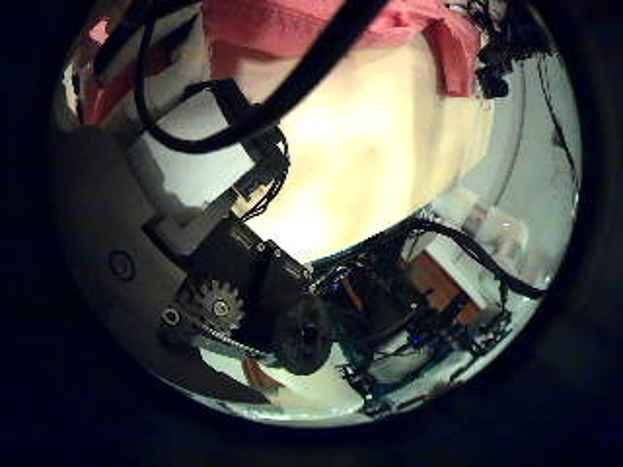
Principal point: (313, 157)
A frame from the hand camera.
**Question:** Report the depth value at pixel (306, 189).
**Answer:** 13.7 cm

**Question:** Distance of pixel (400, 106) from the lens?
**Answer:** 13.6 cm

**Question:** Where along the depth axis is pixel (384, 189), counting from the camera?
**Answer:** 17.6 cm

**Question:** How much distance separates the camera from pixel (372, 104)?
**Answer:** 12.5 cm

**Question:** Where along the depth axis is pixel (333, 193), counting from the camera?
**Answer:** 15.0 cm

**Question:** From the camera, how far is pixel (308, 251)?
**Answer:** 17.8 cm

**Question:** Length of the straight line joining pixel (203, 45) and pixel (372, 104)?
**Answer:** 14.4 cm

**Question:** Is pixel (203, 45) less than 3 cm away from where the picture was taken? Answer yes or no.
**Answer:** no

